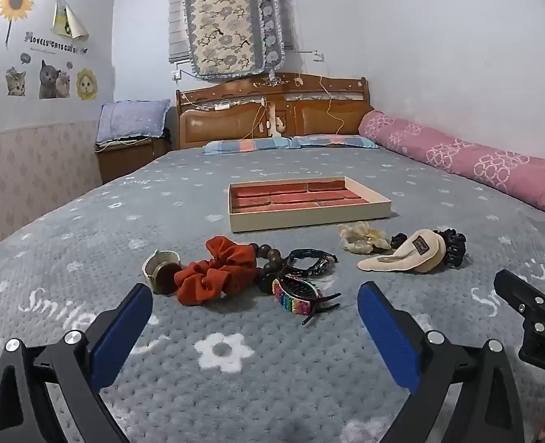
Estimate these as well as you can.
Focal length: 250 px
[request] Is distance camera to the point at x=306, y=394 smaller than 80mm?
A) No
B) Yes
[reply] A) No
[request] What's the camera depth reading for the point at x=263, y=266?
A) 122mm
B) 205mm
C) 346mm
[reply] C) 346mm
[request] Judging by depth only, is the point at x=203, y=379 nearer to the viewer than the point at x=122, y=72?
A) Yes
B) No
[reply] A) Yes
[request] Please tell me the depth of the point at x=327, y=19 as seen from the camera.
A) 1211mm
B) 810mm
C) 542mm
D) 1810mm
[reply] D) 1810mm
[request] Distance of the point at x=263, y=266 relative to the point at x=400, y=323?
A) 278mm
B) 169mm
C) 62mm
D) 102mm
[reply] A) 278mm
[request] What's the camera's distance to the point at x=401, y=249?
A) 3055mm
B) 1450mm
C) 327mm
D) 689mm
[reply] C) 327mm
